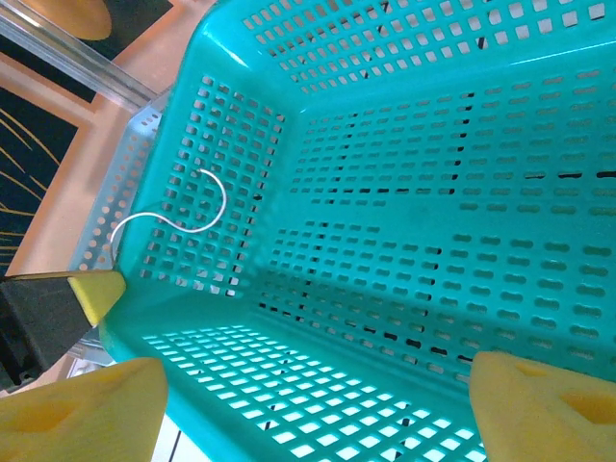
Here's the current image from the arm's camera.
camera range to the spot at (354, 78) ... 11.4 inches
the spot at (327, 295) camera range ... 10.3 inches
the spot at (445, 438) z distance from camera ... 6.0 inches
estimated depth of the spot at (488, 425) ... 3.3 inches
